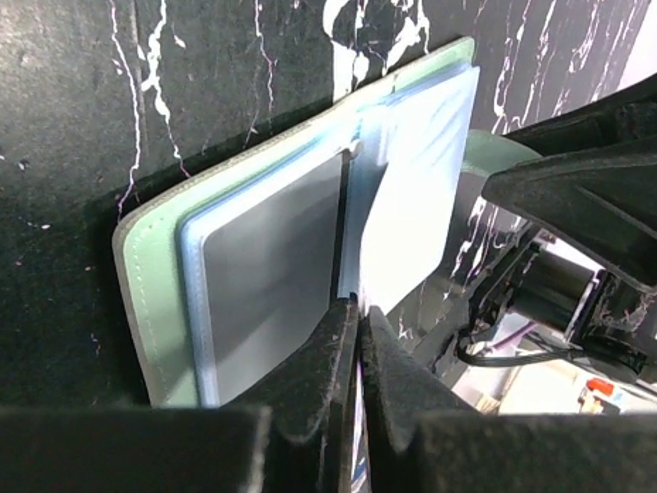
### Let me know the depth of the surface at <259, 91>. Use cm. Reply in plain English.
12.6 centimetres from the camera.

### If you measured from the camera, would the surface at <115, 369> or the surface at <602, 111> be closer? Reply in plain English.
The surface at <115, 369> sits closer.

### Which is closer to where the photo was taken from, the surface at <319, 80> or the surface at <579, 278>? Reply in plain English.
The surface at <319, 80> sits closer.

